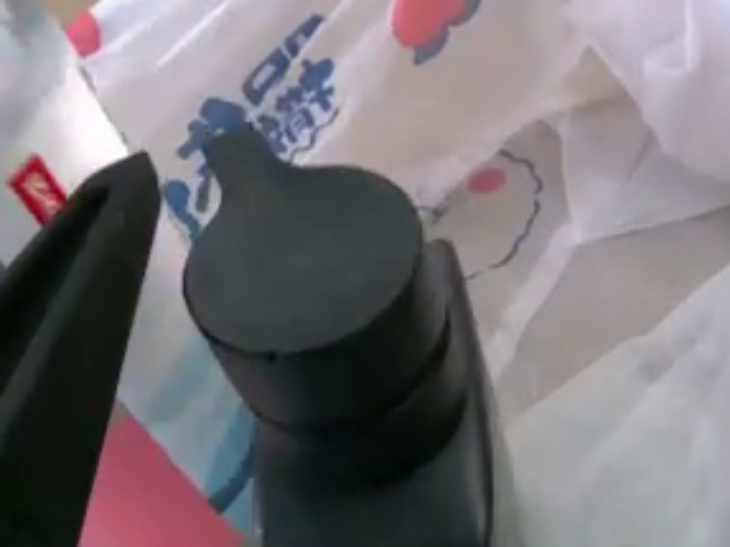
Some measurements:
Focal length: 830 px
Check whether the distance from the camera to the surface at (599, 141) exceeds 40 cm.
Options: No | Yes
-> No
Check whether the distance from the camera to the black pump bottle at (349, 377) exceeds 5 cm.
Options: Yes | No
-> Yes
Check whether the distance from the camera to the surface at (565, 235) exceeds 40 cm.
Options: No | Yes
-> No
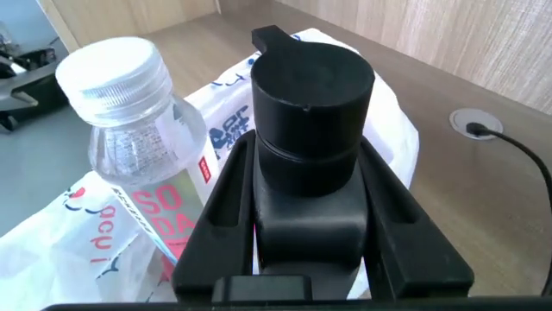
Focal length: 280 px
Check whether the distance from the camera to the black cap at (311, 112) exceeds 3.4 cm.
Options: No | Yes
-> Yes
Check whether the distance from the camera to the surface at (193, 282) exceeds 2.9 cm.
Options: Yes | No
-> Yes
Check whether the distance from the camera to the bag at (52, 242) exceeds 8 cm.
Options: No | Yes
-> Yes
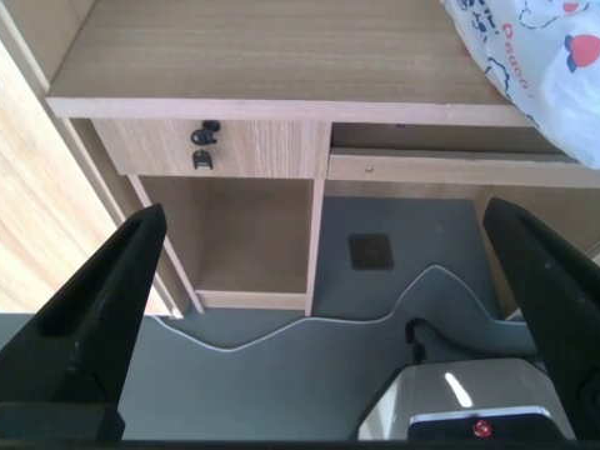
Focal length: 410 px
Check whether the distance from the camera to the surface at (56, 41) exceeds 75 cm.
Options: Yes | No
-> No
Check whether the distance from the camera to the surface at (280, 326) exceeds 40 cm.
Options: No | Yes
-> Yes
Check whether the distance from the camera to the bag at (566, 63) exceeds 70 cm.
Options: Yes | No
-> No
